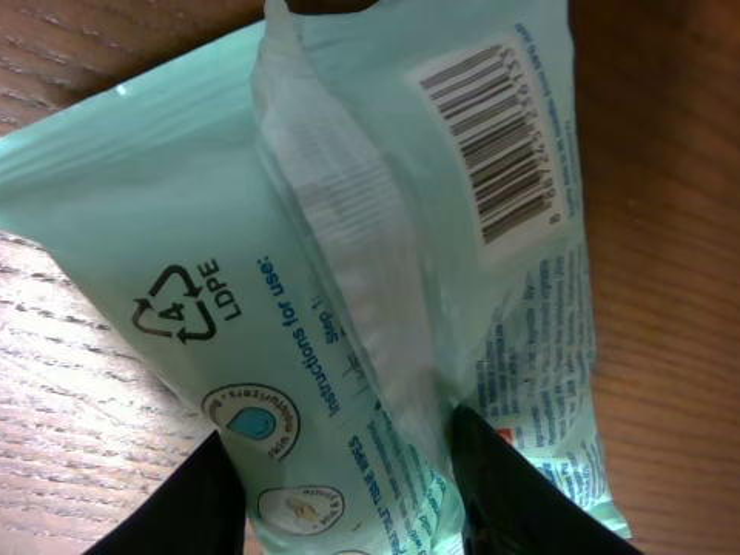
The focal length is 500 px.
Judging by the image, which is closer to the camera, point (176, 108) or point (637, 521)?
point (176, 108)

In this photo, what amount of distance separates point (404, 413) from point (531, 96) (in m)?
0.058

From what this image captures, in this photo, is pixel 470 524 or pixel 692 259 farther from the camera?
pixel 692 259

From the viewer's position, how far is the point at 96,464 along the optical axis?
0.309 feet

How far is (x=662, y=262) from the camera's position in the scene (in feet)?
0.379

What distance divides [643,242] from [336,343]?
0.246ft

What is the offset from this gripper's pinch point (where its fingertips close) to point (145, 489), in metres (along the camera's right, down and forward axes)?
(-0.040, 0.009, 0.005)

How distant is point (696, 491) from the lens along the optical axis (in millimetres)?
152

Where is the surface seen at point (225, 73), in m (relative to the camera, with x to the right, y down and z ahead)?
(-0.022, -0.031, 0.073)

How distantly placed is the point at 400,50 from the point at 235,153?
1.20 inches

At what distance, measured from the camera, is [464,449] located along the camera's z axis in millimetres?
85

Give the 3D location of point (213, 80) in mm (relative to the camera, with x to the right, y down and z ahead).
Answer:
(-23, -29, 73)

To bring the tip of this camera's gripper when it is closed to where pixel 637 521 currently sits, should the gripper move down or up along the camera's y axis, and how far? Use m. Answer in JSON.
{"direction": "down", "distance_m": 0.037}

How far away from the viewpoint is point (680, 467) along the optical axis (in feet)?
0.477

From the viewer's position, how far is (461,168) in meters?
0.084

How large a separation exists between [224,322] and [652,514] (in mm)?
143

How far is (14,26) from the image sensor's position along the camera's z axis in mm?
66

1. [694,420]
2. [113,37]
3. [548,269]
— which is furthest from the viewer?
[694,420]

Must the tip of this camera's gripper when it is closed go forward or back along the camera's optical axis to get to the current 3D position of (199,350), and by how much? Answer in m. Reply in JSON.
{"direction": "back", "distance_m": 0.020}

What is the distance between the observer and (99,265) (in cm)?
7.3

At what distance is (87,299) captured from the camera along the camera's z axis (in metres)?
0.083

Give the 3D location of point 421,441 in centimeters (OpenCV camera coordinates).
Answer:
(0.9, 2.9, 8.8)

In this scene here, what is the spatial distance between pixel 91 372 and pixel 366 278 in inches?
2.10

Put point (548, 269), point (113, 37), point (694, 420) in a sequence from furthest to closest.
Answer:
1. point (694, 420)
2. point (548, 269)
3. point (113, 37)

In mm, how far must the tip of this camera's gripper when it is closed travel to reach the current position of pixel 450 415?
23

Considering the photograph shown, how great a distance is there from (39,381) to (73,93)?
50 millimetres
